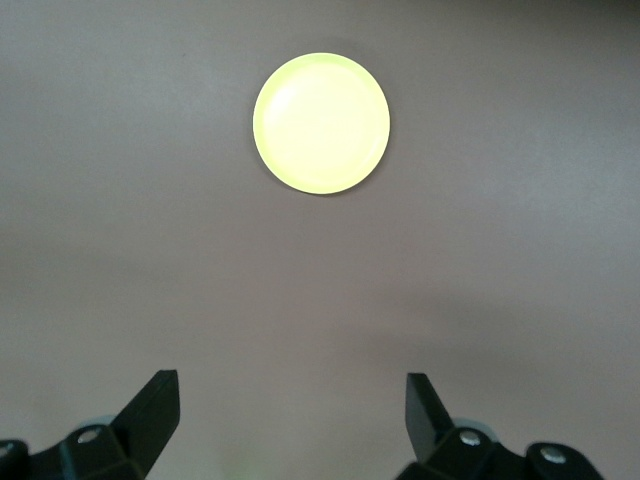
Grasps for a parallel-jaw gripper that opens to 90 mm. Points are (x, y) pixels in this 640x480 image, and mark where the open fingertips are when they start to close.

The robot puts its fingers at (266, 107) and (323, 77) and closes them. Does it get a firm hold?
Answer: No

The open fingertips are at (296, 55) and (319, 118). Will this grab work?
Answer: Yes

